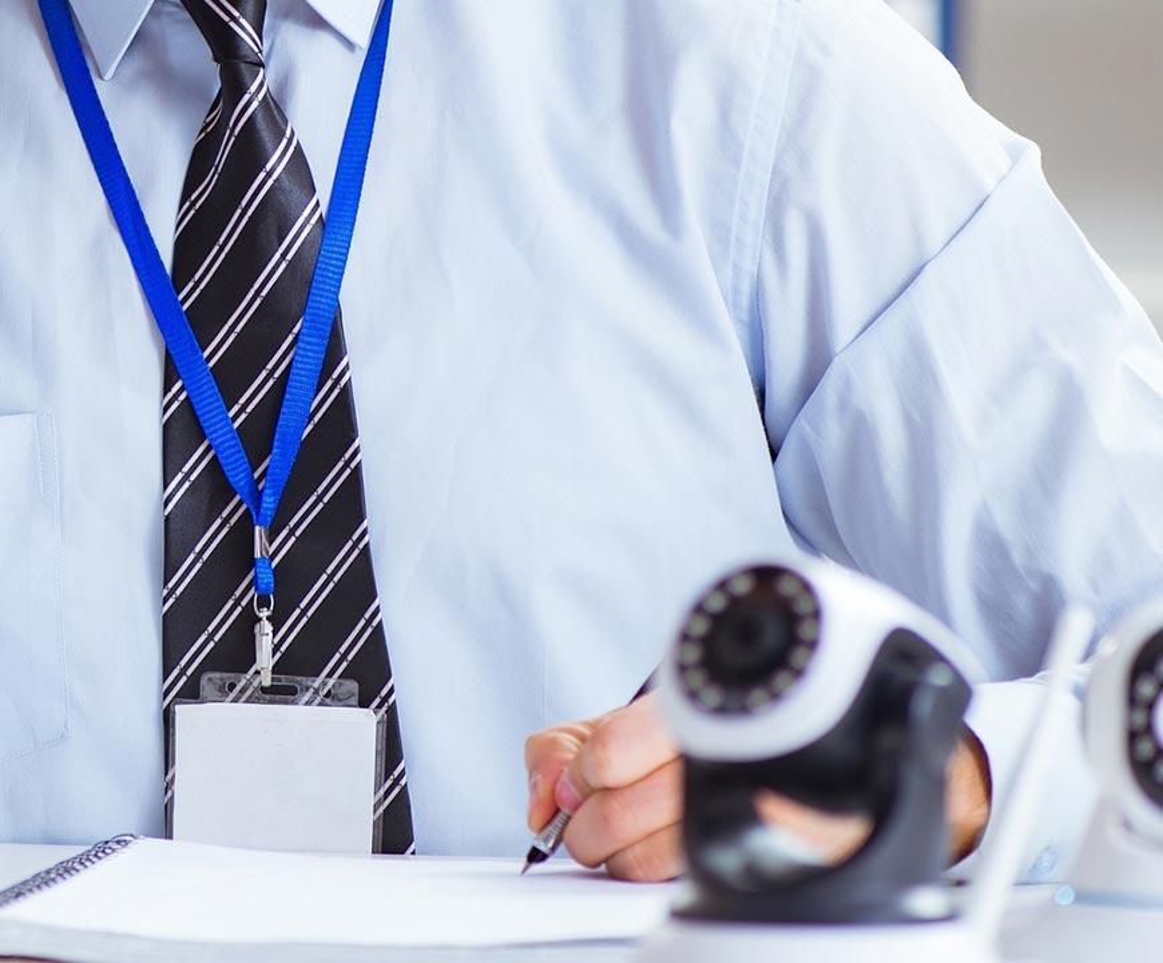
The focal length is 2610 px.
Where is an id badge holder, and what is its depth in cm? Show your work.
Pixel: (277, 767)
Endpoints: (170, 756), (381, 775)
Size in the image = √((381 − 170)² + (775 − 756)²) = 212 px
Actual size ≈ 8.8 cm
Distance = focal length × actual size ÷ size in the image = 2610 × 8.8 ÷ 212 = 108.3 cm
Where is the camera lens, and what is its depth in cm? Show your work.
Pixel: (749, 639)
Endpoints: (695, 704), (801, 577)
Size in the image = √((801 − 695)² + (704 − 577)²) = 165 px
Actual size ≈ 3.8 cm
Distance = focal length × actual size ÷ size in the image = 2610 × 3.8 ÷ 165 = 60.1 cm
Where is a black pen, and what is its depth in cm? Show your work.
Pixel: (562, 817)
Endpoints: (524, 874), (653, 673)
Size in the image = √((653 − 524)² + (874 − 673)²) = 239 px
Actual size ≈ 7.9 cm
Distance = focal length × actual size ÷ size in the image = 2610 × 7.9 ÷ 239 = 86.3 cm
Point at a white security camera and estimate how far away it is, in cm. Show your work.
Pixel: (814, 742)
Endpoints: (801, 558), (828, 922)
Size in the image = √((828 − 801)² + (922 − 558)²) = 365 px
Actual size ≈ 8.5 cm
Distance = focal length × actual size ÷ size in the image = 2610 × 8.5 ÷ 365 = 60.8 cm
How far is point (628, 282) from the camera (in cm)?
114.6
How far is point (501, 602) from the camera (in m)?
1.126
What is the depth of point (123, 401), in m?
1.139
